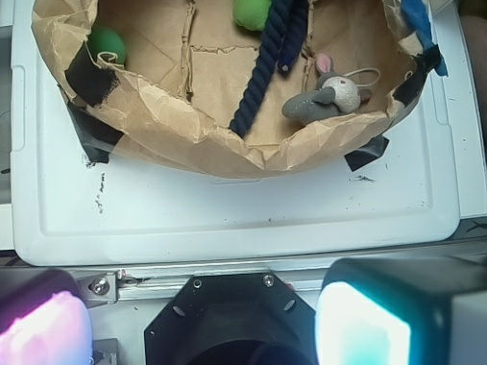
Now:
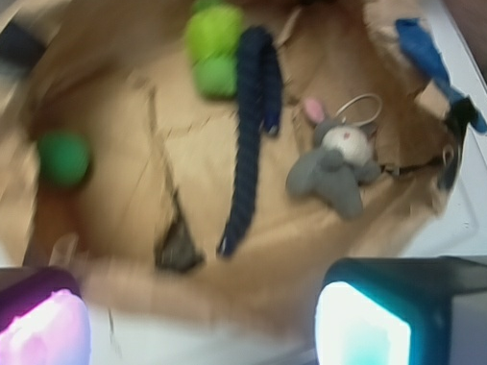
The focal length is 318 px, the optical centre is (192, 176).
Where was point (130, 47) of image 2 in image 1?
out of view
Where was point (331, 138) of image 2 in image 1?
[329, 82]
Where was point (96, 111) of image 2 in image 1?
[144, 14]
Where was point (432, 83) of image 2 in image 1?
[415, 33]
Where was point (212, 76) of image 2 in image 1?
[249, 9]
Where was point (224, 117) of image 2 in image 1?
[248, 49]
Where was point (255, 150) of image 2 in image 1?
[266, 81]
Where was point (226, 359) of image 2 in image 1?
[188, 244]
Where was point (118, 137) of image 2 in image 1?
[156, 40]
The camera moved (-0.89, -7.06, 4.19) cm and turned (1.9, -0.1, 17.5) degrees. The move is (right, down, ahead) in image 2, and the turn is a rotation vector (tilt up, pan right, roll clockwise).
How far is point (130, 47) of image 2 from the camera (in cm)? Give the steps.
Match in image 1: out of view, so can't triangulate
Depth by eye ≈ 25.7 cm
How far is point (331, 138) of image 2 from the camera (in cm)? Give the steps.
Match in image 1: (329, 82)
Lens distortion: small
With the camera's turn undone = (329, 82) rotated by (-1.9, 0.1, -17.5) degrees = (295, 57)
Disparity in y = 57 - 138 = -81 px
Pixels from centre = 57 - 176 = -119 px
Depth = (focal length * move down - pixels from centre * move ahead) / disparity = (318 * (-7.06) - (-119) * 4.19) / (-81) = (-2245.08 - (-498.61)) / (-81) = -1746.47 / (-81) = 21.6 cm
